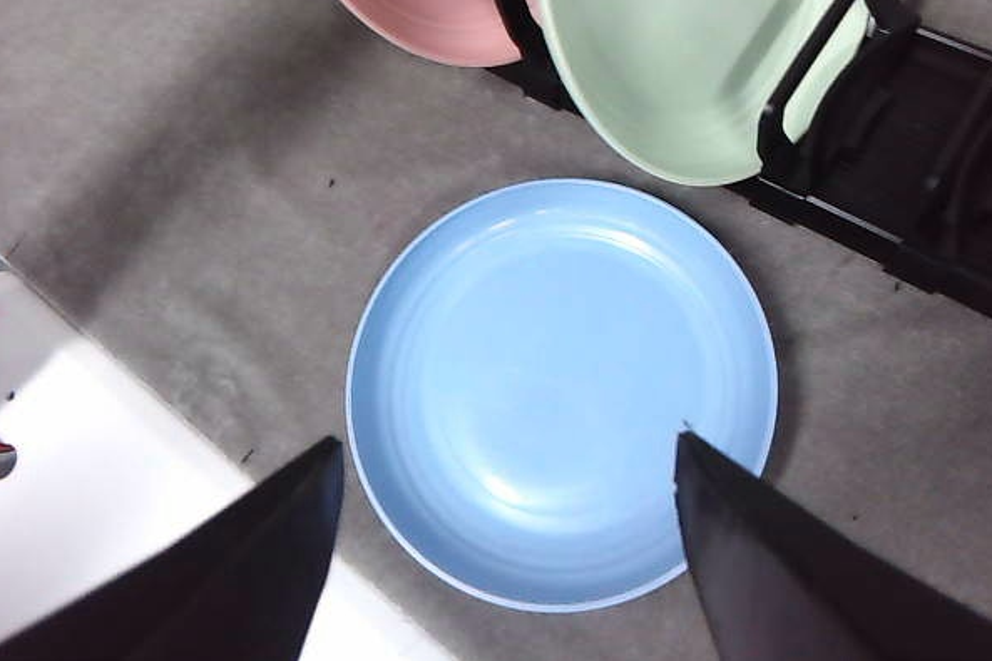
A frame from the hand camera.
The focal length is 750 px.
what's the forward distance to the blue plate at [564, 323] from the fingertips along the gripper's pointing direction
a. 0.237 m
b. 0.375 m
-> a
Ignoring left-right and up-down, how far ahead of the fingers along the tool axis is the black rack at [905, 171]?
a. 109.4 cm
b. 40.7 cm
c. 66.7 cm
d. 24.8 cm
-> d
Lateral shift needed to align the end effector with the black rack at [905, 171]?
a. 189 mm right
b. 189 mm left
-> a
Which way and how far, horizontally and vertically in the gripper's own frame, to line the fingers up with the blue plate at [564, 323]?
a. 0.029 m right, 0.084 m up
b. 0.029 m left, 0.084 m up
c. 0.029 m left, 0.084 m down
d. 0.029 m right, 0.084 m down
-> d
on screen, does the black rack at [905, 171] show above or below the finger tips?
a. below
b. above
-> b
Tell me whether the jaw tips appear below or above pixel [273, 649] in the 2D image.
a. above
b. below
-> a
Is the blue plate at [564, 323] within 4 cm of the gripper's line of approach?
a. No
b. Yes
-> a
